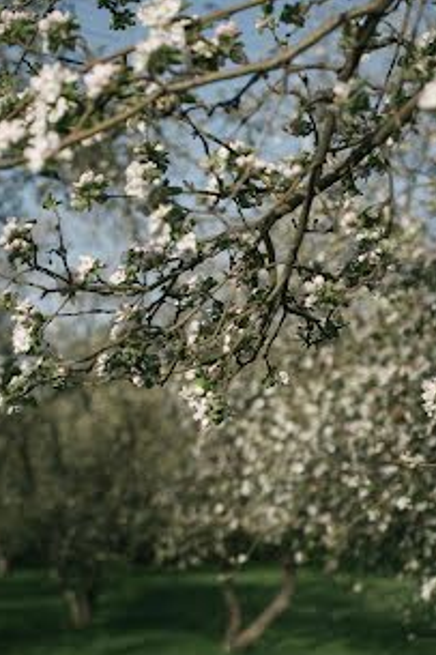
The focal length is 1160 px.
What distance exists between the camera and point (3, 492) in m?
30.4

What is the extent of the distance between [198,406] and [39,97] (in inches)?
67.1

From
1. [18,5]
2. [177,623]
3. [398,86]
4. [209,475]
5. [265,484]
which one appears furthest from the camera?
[177,623]

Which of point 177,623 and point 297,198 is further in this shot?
point 177,623

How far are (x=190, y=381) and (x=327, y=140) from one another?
122cm

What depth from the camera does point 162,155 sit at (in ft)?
14.4

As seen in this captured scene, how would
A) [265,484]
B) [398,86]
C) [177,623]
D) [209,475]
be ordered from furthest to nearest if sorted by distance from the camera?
1. [177,623]
2. [209,475]
3. [265,484]
4. [398,86]

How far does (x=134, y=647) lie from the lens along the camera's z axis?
23415 mm

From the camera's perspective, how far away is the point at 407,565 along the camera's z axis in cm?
1264

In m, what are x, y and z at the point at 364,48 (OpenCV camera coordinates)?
(0.49, -0.94, 4.01)

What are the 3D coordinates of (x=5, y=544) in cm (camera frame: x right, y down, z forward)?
(-719, 734, 3860)

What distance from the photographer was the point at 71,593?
27.6 meters

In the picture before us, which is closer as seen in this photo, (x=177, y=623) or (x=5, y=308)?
(x=5, y=308)

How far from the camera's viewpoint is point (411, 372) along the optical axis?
520 inches

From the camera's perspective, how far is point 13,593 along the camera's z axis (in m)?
35.9

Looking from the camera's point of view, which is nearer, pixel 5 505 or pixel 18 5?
pixel 18 5

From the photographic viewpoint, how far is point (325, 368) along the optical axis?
15.9 meters

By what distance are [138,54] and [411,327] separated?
9811 millimetres

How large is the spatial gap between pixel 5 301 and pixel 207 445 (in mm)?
17383

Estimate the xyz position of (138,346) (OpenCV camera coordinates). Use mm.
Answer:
(-325, 79, 4728)

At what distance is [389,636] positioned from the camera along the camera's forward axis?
2450 cm

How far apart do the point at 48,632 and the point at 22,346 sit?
2288 centimetres

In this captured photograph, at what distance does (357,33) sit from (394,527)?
1021cm
